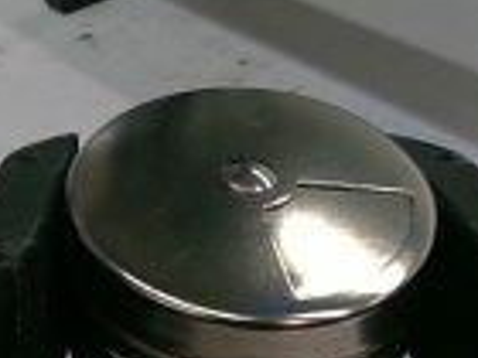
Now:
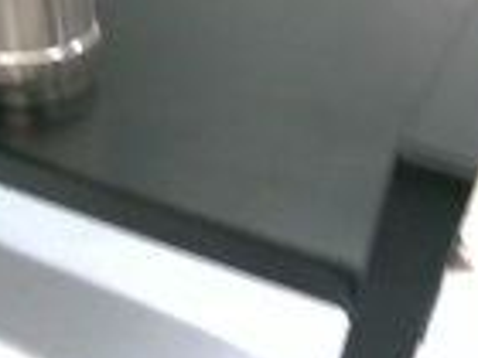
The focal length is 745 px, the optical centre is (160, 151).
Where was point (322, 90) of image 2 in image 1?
out of view
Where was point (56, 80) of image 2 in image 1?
out of view
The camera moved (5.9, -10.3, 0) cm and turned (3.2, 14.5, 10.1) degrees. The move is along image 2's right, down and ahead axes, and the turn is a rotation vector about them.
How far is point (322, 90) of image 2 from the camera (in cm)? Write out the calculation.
Match in image 1: out of view, so can't triangulate
Depth by eye ≈ 21.6 cm
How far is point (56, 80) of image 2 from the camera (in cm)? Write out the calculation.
Match in image 1: out of view, so can't triangulate
Depth by eye ≈ 20.7 cm
